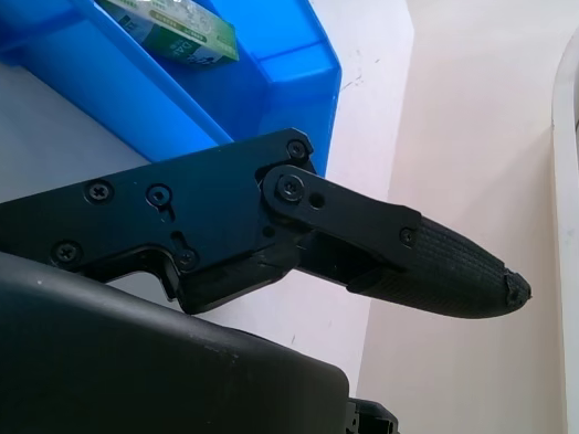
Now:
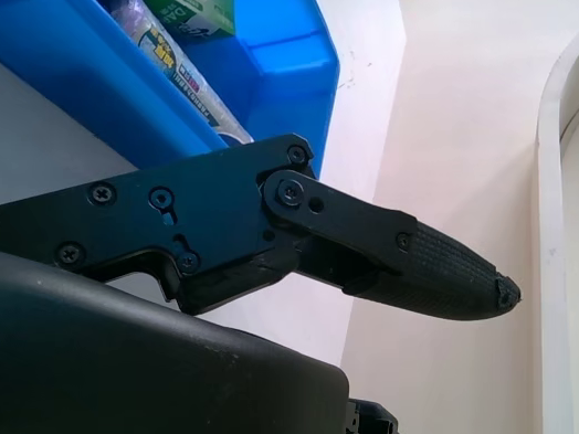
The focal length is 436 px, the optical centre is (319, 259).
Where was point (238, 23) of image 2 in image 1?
[245, 41]
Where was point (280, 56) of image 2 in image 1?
[285, 66]
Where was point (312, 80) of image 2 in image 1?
[315, 85]
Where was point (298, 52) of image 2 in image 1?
[303, 60]
